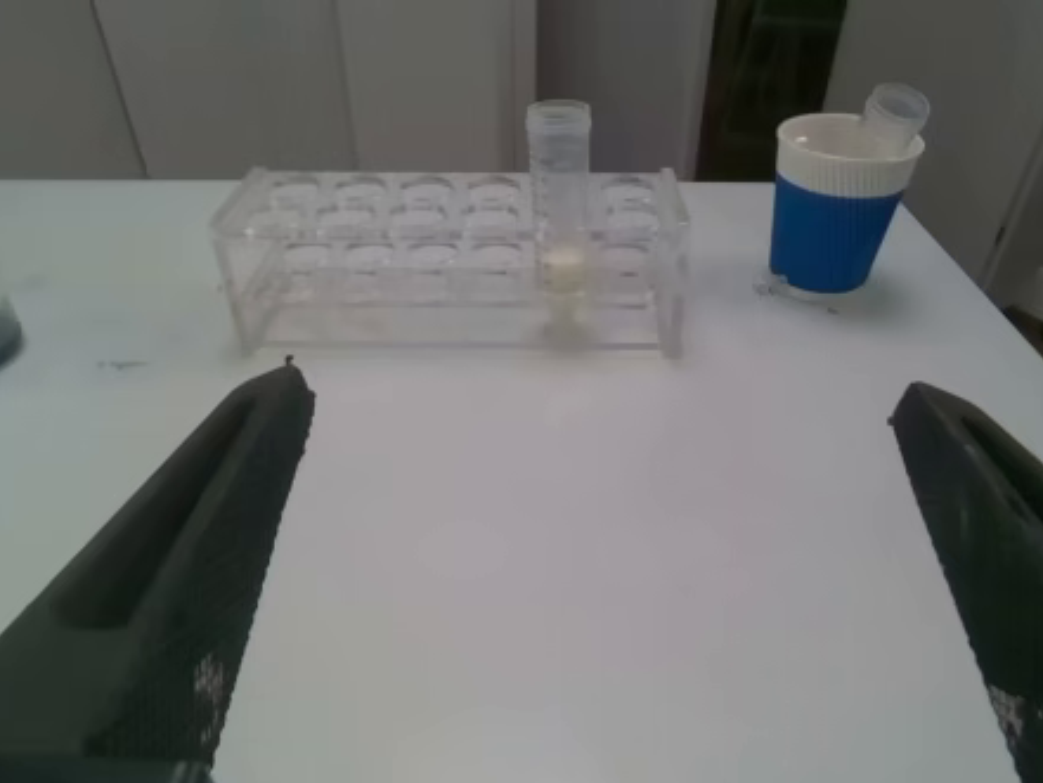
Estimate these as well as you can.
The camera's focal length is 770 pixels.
How long is the blue-banded paper cup from one end to the other?
around 0.105 meters
The blue-banded paper cup width?
around 0.065 meters
